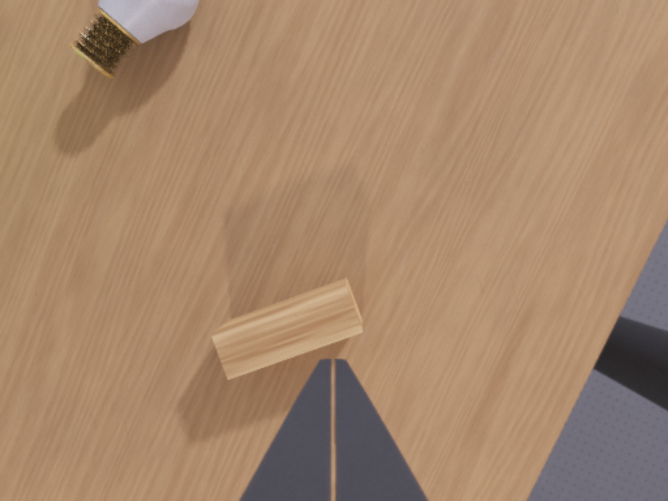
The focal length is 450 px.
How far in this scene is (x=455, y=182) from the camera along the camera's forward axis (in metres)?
0.26

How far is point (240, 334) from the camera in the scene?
233 mm

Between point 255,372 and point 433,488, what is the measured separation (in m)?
0.13

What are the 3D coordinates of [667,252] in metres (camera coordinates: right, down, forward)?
(0.797, 0.005, 1.083)

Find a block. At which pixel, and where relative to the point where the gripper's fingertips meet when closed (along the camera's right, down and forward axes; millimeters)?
(287, 329), offset (-23, 11, 119)

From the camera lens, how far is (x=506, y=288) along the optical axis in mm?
265

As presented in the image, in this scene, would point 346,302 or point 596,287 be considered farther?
point 596,287

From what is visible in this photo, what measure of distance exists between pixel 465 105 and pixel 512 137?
33mm

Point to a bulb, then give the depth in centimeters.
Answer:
[128,28], 23.6 centimeters

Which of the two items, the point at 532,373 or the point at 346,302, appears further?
the point at 532,373

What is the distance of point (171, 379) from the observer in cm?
27.5

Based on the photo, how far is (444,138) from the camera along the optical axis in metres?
0.26

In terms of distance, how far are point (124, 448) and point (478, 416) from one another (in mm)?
215

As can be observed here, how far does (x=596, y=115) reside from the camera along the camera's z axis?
259 millimetres

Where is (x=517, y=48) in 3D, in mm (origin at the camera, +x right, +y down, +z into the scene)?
(105, -115, 259)

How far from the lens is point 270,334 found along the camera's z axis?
232mm

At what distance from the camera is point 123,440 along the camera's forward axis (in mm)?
278
